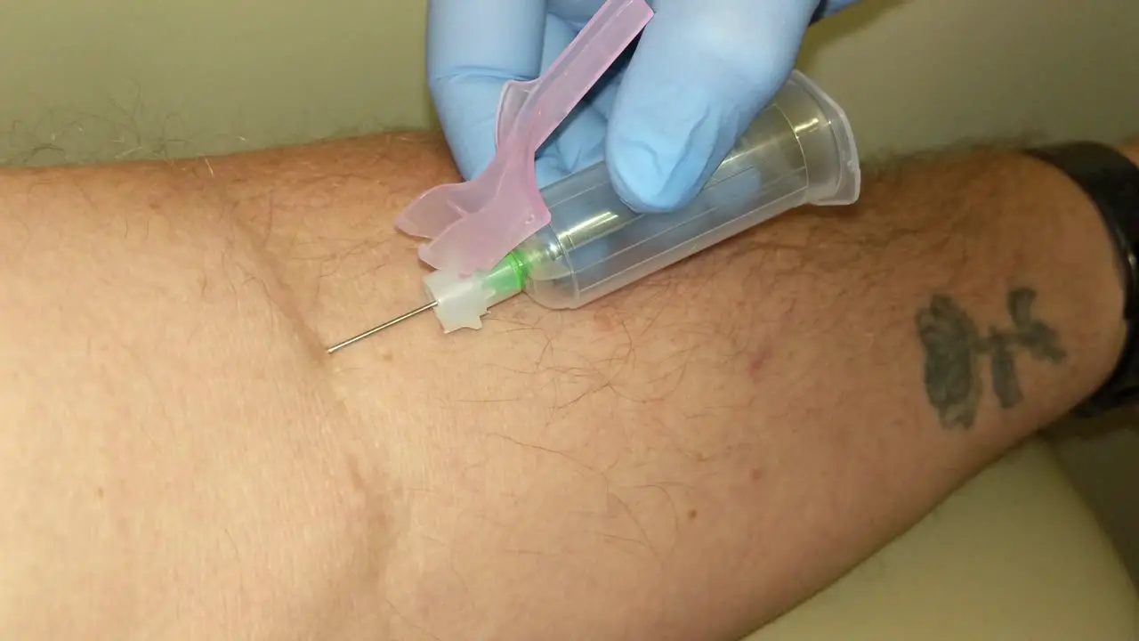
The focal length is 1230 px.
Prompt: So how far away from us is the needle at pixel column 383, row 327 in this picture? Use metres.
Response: about 0.183 m

